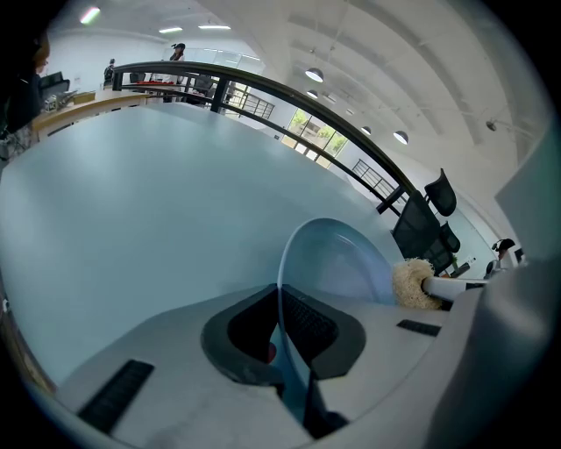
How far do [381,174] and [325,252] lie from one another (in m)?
5.964

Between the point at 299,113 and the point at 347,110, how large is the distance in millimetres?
2136

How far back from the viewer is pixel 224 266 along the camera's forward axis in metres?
0.114

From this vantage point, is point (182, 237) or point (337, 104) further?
point (337, 104)

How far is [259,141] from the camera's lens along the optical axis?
432mm

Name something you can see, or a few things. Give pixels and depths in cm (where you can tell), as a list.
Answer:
- dark railing [263, 89]
- plate [337, 264]: 17.8 cm
- sponge [413, 284]

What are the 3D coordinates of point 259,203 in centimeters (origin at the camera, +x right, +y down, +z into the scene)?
(-3.1, -2.5, 20.0)

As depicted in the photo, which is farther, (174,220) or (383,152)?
(383,152)

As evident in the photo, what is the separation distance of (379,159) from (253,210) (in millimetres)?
886

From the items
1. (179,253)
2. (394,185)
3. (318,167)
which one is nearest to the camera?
(179,253)

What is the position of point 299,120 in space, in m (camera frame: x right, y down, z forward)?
(0.922, -4.474, 5.109)

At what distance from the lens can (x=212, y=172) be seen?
0.648ft

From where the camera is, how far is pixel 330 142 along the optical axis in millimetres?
5325

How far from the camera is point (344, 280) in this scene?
164mm

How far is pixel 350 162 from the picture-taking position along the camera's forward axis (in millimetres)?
5528

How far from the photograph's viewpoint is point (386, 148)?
4365 millimetres

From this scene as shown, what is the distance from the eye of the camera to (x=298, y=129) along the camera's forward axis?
5318mm

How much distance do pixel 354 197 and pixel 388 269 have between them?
14.89 inches
